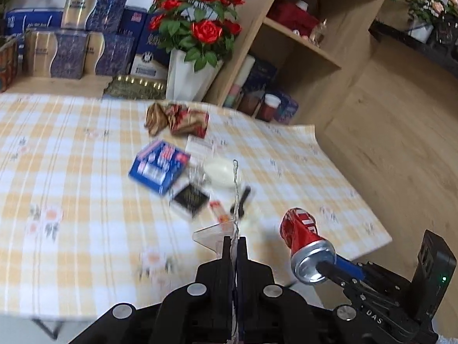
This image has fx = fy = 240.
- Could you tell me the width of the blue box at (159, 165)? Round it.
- 9 cm
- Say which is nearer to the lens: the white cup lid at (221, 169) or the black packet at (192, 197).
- the black packet
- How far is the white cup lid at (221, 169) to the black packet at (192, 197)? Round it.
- 13 cm
